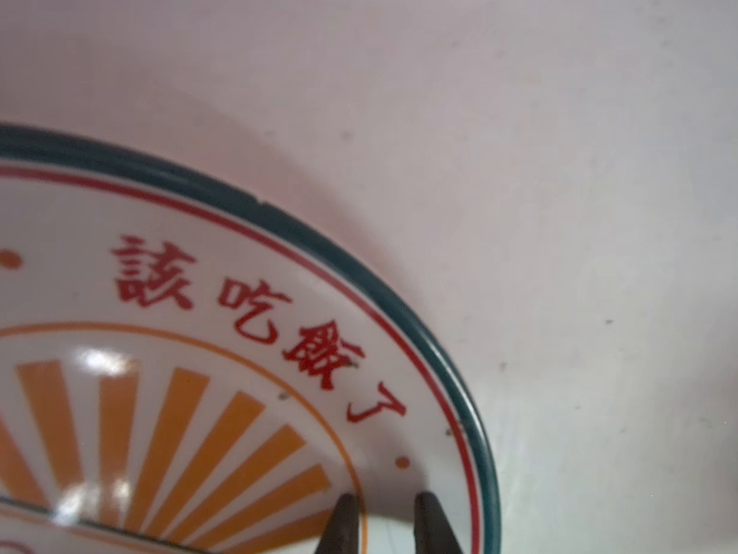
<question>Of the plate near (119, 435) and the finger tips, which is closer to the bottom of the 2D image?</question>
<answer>the finger tips</answer>
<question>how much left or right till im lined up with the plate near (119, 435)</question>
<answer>0.052 meters to the left</answer>
